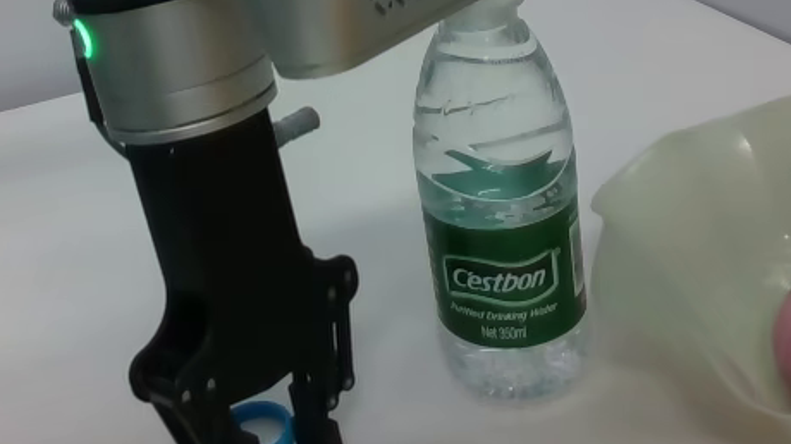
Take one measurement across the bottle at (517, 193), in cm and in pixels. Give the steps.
True span ≈ 5.6 cm
Endpoints: (424, 205), (576, 186)
Span in pixels = √((576 - 424)² + (205 - 186)²) = 153 px
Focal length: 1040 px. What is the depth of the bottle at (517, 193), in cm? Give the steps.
Depth = focal length × true span / span in pixels = 1040 × 5.6 / 153 = 38.1 cm
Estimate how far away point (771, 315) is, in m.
0.423
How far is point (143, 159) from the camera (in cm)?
31.1
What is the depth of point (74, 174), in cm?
66.6
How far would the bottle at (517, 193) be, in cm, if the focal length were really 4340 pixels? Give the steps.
Depth = focal length × true span / span in pixels = 4340 × 5.6 / 153 = 158.8 cm
